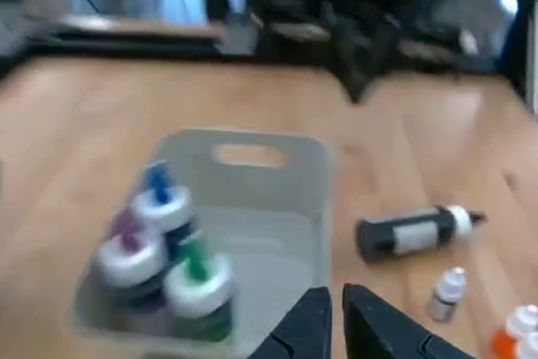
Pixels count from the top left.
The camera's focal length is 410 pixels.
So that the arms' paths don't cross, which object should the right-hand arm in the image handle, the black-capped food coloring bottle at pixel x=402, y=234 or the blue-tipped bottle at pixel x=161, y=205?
the black-capped food coloring bottle
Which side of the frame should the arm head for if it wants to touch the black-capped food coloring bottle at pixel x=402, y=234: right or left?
right
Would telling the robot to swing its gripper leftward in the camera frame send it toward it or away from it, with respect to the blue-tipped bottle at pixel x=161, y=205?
toward it
